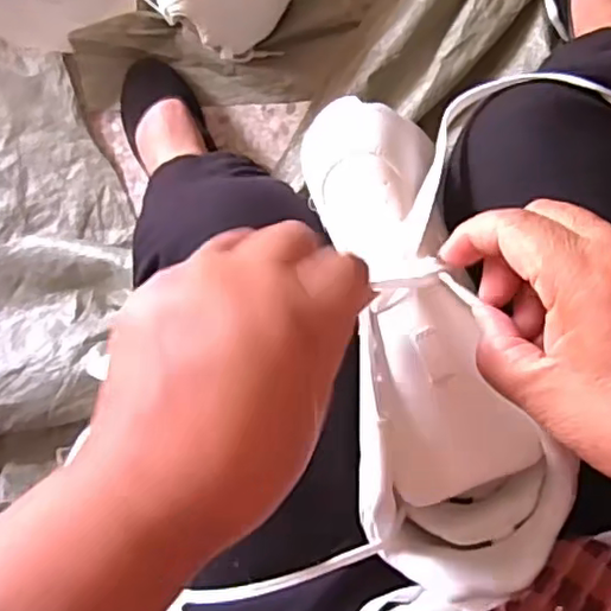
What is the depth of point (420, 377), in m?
0.321
